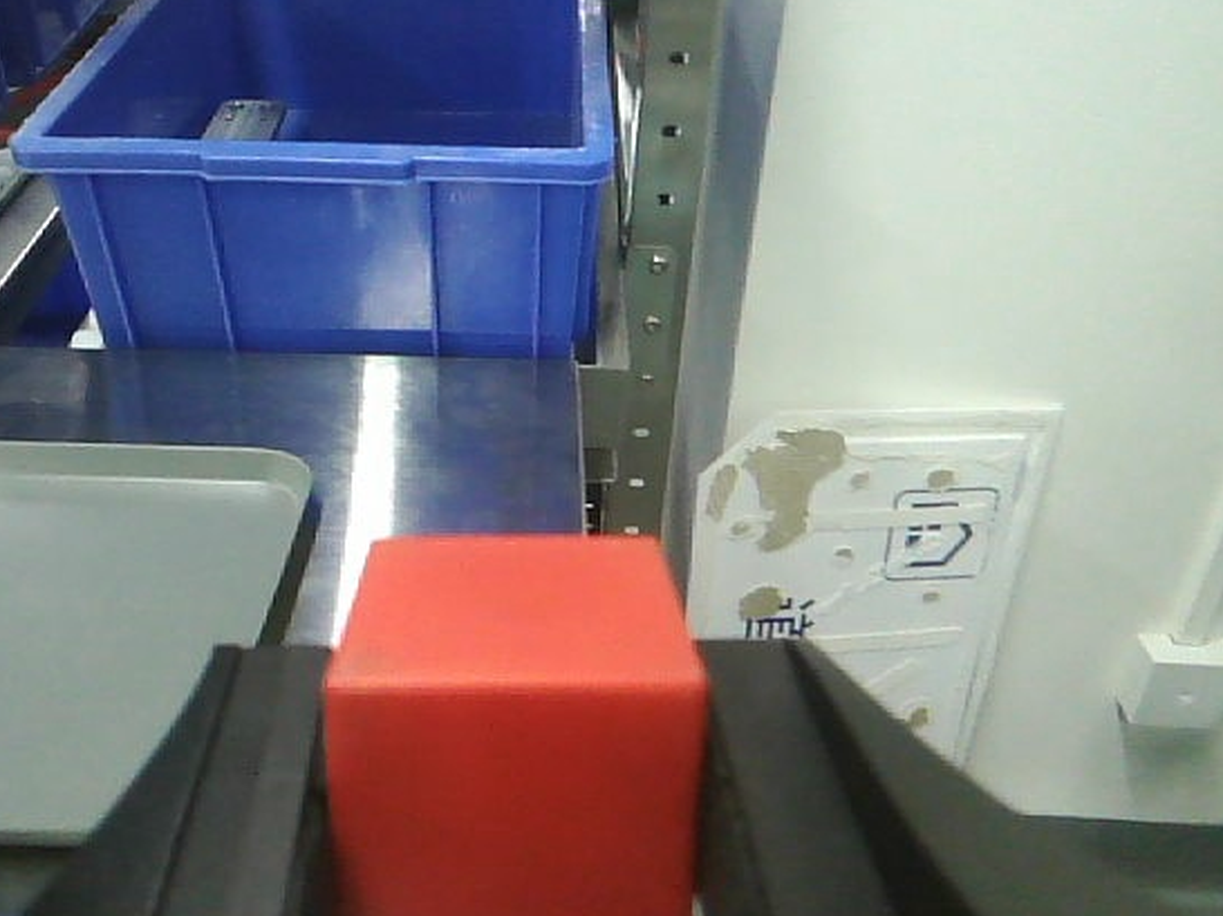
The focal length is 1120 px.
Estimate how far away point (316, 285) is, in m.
0.69
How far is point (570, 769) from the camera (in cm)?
9.2
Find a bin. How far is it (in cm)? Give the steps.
Pixel: (399, 207)
Edge pixels: (16, 134), (612, 143)
Size in the image = √((612 − 16)² + (143 − 134)²) = 596 px
Actual size ≈ 34.2 cm
Distance = focal length × actual size ÷ size in the image = 1120 × 34.2 ÷ 596 = 64.3 cm
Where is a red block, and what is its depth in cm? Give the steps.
Pixel: (518, 695)
Edge pixels: (328, 762), (699, 762)
Size in the image = 699 − 328 = 371 px
Actual size ≈ 3.1 cm
Distance = focal length × actual size ÷ size in the image = 1120 × 3.1 ÷ 371 = 9.4 cm
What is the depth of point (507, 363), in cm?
69.8
